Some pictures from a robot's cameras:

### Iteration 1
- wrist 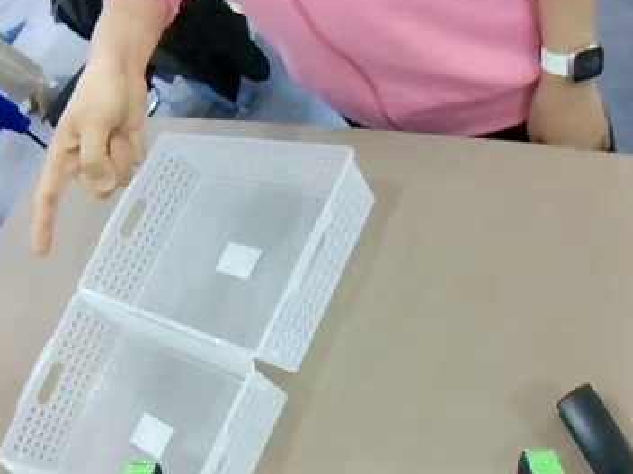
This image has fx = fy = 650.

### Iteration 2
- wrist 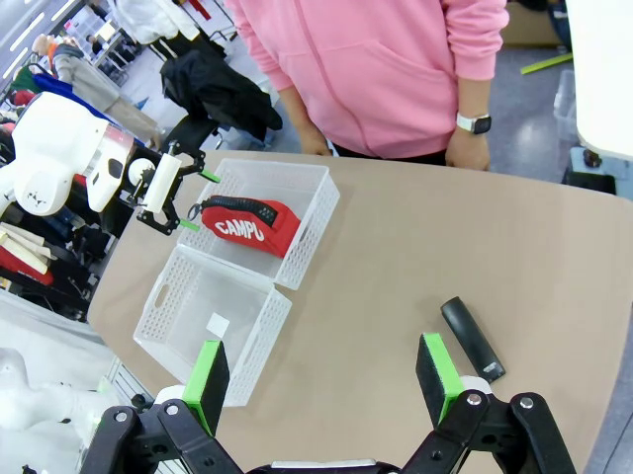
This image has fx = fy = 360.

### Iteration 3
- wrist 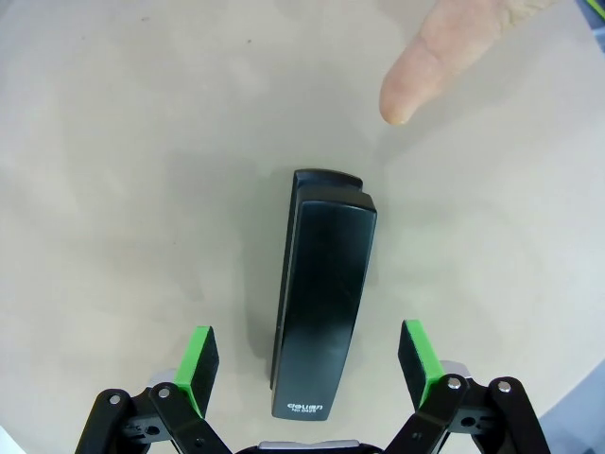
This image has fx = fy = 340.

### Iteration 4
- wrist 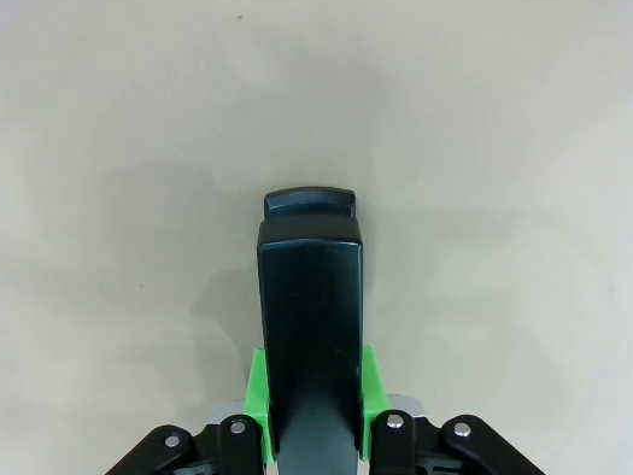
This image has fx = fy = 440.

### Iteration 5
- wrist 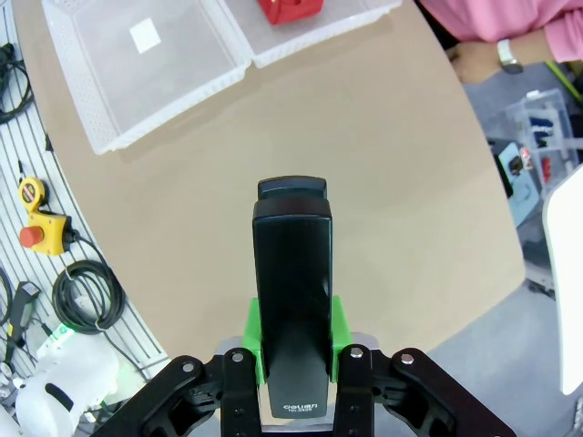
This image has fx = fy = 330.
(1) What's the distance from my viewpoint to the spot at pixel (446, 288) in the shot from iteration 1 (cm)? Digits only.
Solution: 56.0
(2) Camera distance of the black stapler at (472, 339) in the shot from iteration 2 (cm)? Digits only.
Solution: 40.4
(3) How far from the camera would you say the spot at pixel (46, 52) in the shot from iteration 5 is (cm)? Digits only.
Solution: 37.5
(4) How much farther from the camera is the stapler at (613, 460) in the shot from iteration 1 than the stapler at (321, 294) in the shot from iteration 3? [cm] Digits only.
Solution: 26.7
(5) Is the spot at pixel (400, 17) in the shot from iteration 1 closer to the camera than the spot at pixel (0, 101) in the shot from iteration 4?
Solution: no
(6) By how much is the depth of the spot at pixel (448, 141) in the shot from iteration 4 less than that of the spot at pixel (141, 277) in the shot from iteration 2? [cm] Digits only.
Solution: 69.2
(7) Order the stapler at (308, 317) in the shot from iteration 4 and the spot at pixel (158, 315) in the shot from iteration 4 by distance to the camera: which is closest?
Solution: stapler at (308, 317) in the shot from iteration 4
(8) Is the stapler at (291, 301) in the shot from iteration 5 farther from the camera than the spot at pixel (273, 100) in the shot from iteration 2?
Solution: no
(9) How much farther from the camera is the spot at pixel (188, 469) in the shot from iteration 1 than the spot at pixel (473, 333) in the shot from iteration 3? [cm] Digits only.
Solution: 41.6
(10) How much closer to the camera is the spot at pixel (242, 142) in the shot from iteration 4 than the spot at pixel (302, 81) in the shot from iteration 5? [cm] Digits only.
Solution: 26.3
